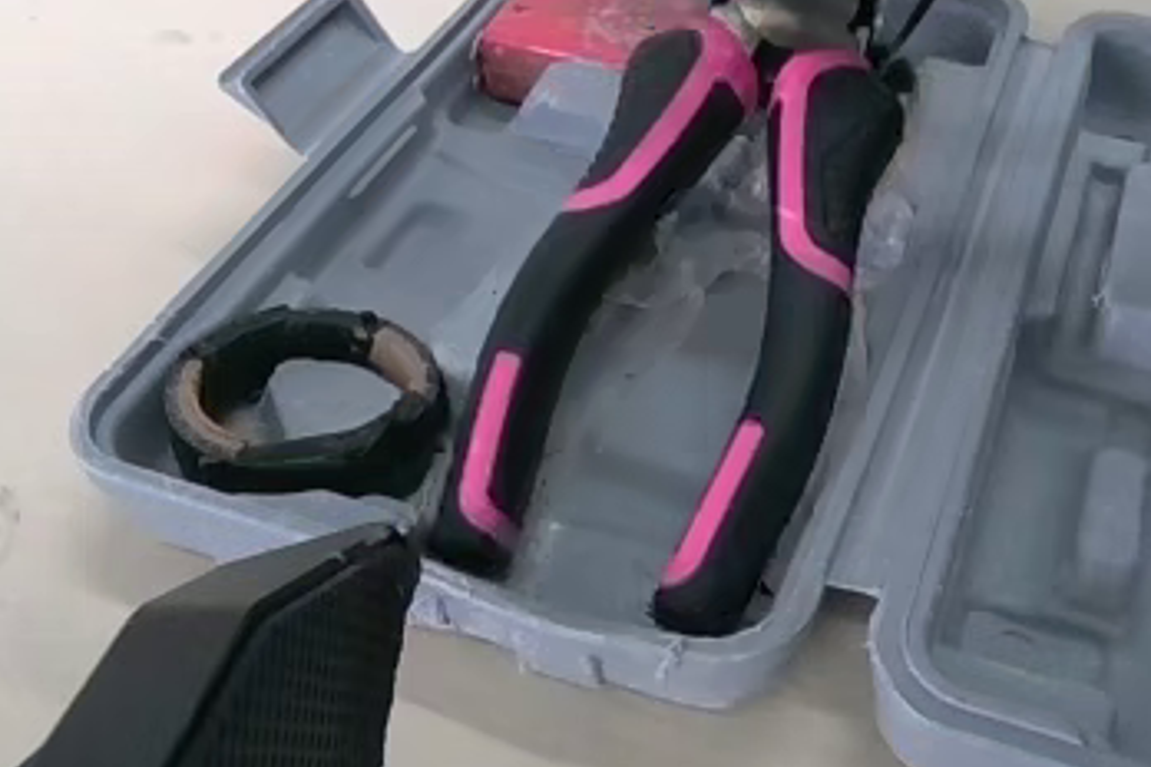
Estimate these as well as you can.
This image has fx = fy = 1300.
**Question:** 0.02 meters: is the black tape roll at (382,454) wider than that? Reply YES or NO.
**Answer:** YES

